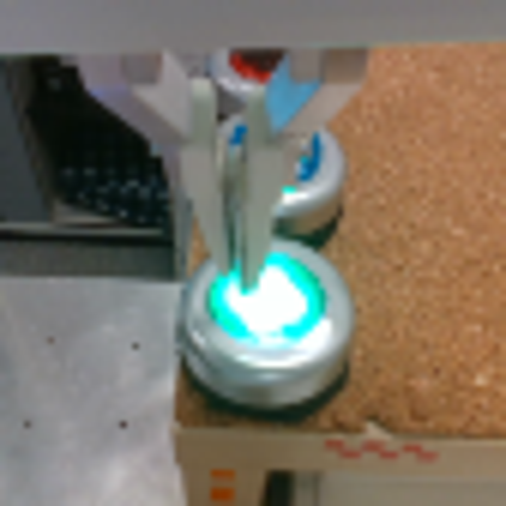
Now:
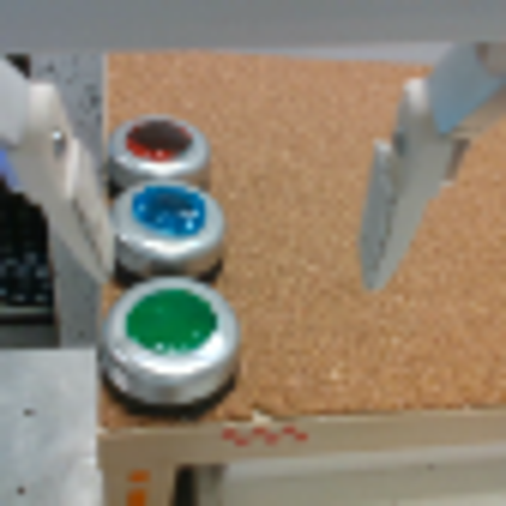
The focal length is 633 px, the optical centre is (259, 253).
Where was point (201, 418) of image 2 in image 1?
[300, 423]
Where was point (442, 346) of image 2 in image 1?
out of view
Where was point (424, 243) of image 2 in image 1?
out of view
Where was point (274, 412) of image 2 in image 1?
[394, 424]
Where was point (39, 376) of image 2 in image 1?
[146, 309]
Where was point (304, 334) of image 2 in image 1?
[440, 319]
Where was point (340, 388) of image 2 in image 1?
[485, 399]
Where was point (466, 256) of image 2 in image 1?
out of view
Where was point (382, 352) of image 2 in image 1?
out of view
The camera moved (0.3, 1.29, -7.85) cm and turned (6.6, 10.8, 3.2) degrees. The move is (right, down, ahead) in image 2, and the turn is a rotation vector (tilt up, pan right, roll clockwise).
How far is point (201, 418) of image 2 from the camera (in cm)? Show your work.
Same point in image 1: (300, 423)
Lens distortion: small
Without the rotation = (300, 423) rotated by (-6.6, -10.8, -3.2) degrees = (191, 506)
Disparity in y = 506 − 418 = 88 px
Pixels from centre = 506 − 253 = 253 px
Depth = (focal length × move down − pixels from centre × move ahead) / disparity = (633 × 1.29 − 253 × (-7.85)) / 88 = (816.57 − (-1986.05)) / 88 = 2802.62 / 88 = 31.8 cm
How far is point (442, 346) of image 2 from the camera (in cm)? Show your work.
Same point in image 1: out of view, so can't triangulate
Depth ≈ 37.4 cm
